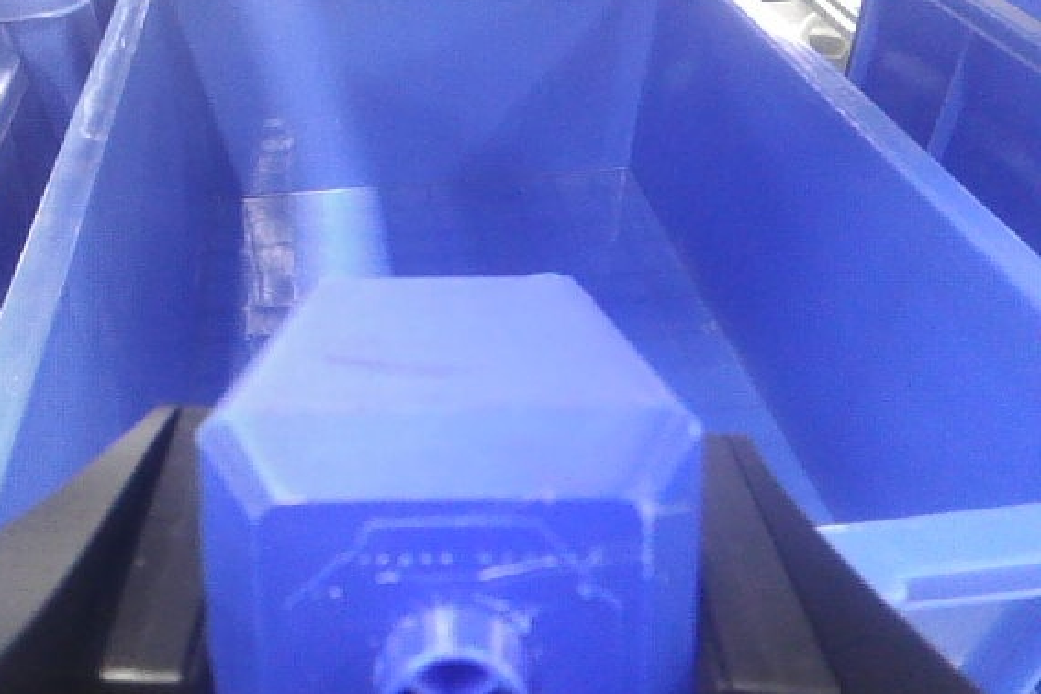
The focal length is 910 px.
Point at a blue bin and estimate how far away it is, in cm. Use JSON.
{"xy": [283, 127], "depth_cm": 62.4}
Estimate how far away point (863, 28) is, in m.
0.603
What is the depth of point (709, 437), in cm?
10.5
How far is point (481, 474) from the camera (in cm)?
7.1
